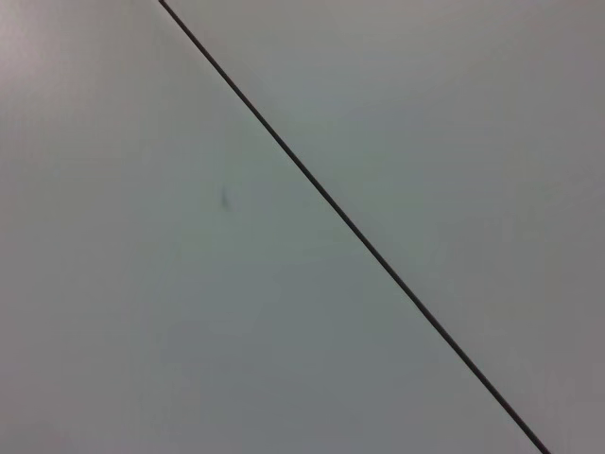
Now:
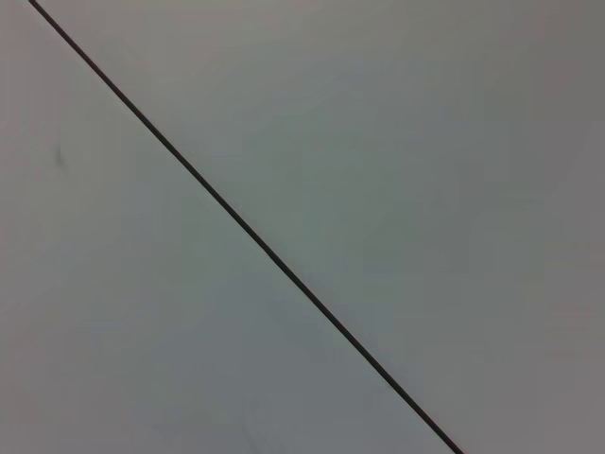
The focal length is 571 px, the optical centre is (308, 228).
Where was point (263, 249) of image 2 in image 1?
[415, 304]
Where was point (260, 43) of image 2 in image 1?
[420, 100]
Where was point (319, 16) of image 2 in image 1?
[481, 74]
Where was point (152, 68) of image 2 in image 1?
[315, 122]
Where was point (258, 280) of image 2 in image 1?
[409, 336]
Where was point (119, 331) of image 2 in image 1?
[273, 372]
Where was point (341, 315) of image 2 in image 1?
[496, 381]
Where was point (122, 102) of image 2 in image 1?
[285, 154]
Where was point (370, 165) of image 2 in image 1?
[532, 226]
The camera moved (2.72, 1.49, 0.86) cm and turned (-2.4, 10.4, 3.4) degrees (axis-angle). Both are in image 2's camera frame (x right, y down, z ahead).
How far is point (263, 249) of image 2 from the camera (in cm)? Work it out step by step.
In image 1: (415, 304)
Lens distortion: small
Without the rotation = (415, 304) rotated by (2.4, -10.4, -3.4) degrees = (313, 275)
Shift in x = 313 - 263 = 50 px
Pixels from centre = 313 - 308 = 5 px
Depth = (focal length * move right - pixels from centre * move ahead) / shift = (571 * 2.72 - 5 * 0.86) / 50 = (1553.12 - 4.3) / 50 = 1548.82 / 50 = 31.0 cm
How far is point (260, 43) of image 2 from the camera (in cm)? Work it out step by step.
In image 1: (420, 100)
Lens distortion: small
Without the rotation = (420, 100) rotated by (2.4, -10.4, -3.4) degrees = (307, 74)
Shift in x = 307 - 260 = 47 px
Pixels from centre = 307 - 308 = -1 px
Depth = (focal length * move right - pixels from centre * move ahead) / shift = (571 * 2.72 - (-1) * 0.86) / 47 = (1553.12 - (-0.86)) / 47 = 1553.98 / 47 = 33.1 cm
